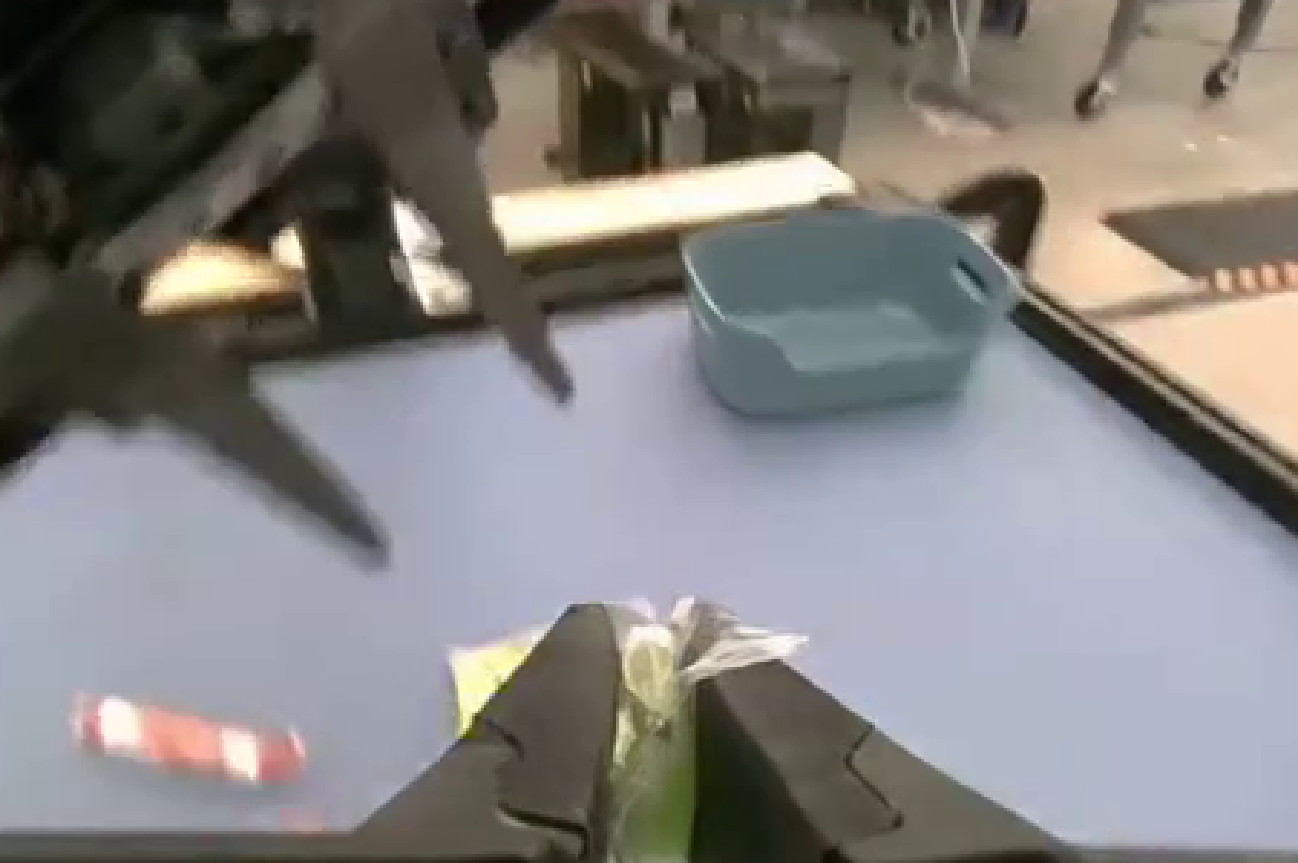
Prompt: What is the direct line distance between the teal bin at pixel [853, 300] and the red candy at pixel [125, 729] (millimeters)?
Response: 425 mm

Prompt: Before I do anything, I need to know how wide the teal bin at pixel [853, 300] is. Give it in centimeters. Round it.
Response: 16 cm

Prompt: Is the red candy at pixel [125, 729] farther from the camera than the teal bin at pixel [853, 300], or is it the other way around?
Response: the teal bin

